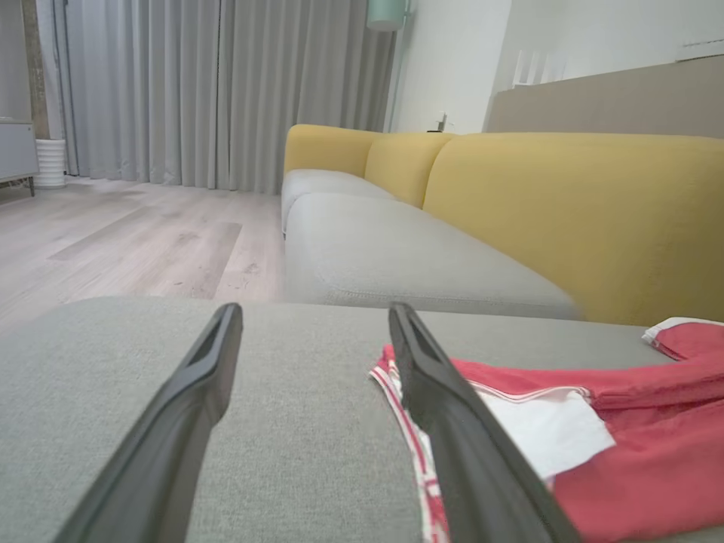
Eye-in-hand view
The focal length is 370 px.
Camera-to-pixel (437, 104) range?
243 centimetres.
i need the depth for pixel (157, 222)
207 centimetres.
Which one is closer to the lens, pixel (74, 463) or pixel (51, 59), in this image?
Pixel (74, 463).
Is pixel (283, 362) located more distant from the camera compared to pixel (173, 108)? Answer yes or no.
No.
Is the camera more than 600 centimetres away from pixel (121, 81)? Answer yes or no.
No.
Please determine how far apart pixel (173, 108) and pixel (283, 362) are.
357 centimetres.
